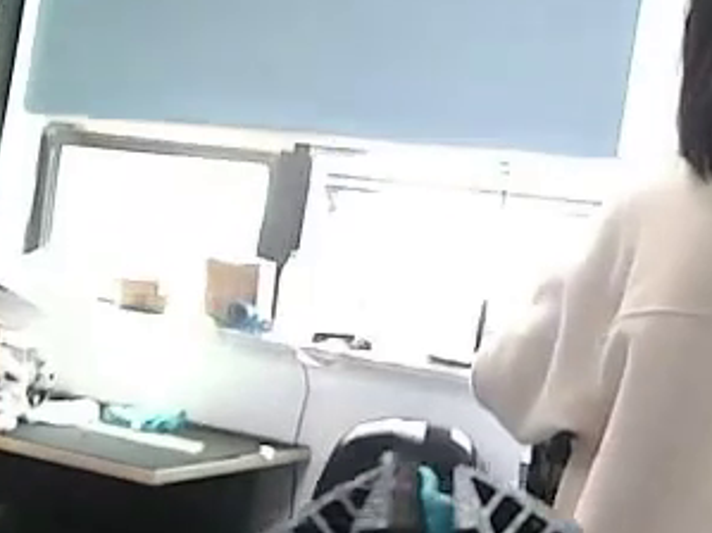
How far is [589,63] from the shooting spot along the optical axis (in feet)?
6.96

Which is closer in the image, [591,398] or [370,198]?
[591,398]

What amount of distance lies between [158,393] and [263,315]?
14.42 inches

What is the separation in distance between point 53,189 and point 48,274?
227 millimetres

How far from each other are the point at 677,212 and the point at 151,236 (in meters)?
1.98

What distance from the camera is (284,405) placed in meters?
2.63

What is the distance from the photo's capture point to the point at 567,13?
214.8 centimetres

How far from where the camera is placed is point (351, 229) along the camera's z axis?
2.59 meters

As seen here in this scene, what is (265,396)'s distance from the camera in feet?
8.74

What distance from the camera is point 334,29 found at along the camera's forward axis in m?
2.42

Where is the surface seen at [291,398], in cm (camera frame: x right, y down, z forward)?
(-15.3, 31.7, 262.0)

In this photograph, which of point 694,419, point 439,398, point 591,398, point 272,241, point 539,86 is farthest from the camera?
point 272,241

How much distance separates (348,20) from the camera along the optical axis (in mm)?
2402

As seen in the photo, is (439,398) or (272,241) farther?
(272,241)

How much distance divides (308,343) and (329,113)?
0.56 metres

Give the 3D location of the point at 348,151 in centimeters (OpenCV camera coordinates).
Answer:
(-1.5, -25.9, 246.0)

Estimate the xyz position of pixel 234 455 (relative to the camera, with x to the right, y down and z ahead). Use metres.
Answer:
(-0.254, 0.400, 2.318)

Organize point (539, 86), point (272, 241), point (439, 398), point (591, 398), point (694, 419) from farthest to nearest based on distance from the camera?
point (272, 241) → point (439, 398) → point (539, 86) → point (591, 398) → point (694, 419)

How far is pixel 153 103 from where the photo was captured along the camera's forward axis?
265.7cm

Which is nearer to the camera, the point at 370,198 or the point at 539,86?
the point at 539,86

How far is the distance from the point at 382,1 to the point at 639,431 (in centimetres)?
153.9

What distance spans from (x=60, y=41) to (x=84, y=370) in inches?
32.71

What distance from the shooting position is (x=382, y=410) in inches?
97.60
